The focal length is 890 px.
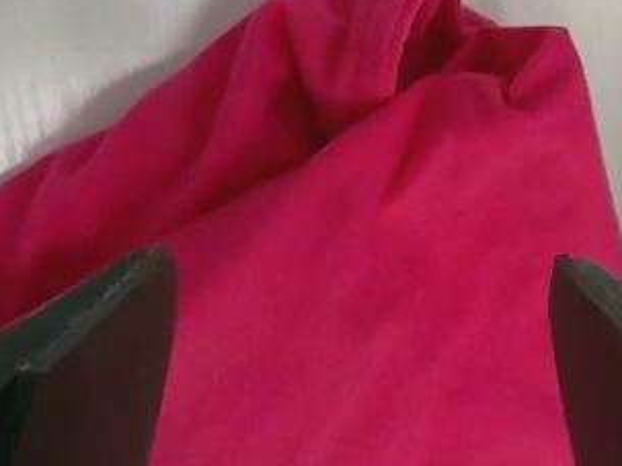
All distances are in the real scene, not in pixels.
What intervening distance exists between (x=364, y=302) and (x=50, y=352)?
0.433 ft

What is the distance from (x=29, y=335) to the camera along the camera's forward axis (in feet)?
0.343

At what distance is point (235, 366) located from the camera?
220mm

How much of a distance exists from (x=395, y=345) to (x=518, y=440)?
68 millimetres

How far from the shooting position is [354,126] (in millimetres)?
204

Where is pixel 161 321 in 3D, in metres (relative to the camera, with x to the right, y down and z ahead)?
(-0.023, 0.013, 0.141)

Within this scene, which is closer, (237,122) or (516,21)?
(237,122)

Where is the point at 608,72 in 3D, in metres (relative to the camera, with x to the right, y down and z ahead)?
(0.094, -0.050, 0.269)

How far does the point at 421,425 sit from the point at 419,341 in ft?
0.103

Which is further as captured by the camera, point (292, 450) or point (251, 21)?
point (292, 450)

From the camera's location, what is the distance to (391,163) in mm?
208

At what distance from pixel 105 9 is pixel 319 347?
96mm

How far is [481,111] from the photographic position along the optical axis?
201mm

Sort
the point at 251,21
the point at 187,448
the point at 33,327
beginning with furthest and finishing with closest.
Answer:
1. the point at 187,448
2. the point at 251,21
3. the point at 33,327

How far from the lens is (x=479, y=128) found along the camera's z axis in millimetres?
203

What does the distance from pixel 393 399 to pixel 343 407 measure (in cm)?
1.6

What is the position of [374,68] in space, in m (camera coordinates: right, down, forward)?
(0.015, -0.037, 0.198)

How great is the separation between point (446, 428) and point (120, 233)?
11.4 cm

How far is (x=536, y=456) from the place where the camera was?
0.282 meters

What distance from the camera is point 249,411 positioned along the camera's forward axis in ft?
0.743

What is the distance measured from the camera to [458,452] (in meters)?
0.270

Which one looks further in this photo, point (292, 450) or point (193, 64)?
point (292, 450)

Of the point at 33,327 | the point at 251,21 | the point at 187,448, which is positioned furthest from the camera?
the point at 187,448
